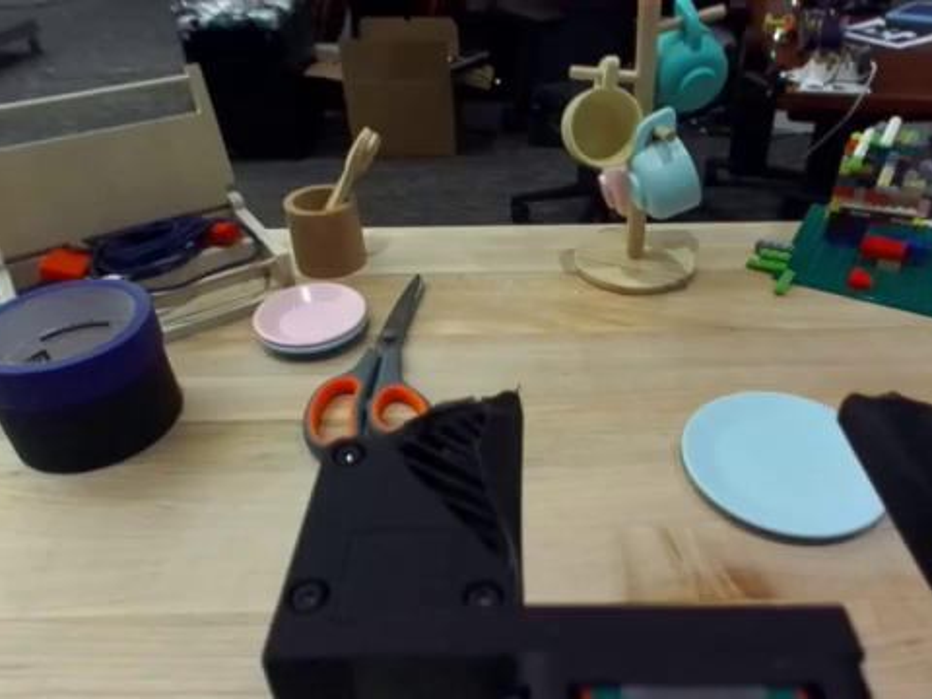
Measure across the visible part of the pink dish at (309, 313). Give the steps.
Physical size ≈ 7.9 cm
Edge pixels: (253, 318), (365, 310)
Apparent size = √((365 − 253)² + (318 − 310)²) = 112 px
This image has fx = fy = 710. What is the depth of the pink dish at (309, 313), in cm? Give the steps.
Depth = focal length × physical size / apparent size = 710 × 7.9 / 112 = 50.1 cm
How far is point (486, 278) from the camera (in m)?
0.581
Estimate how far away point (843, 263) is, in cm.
59.0
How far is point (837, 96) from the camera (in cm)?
132.0
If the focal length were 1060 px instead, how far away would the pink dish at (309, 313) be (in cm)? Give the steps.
Depth = focal length × physical size / apparent size = 1060 × 7.9 / 112 = 74.8 cm
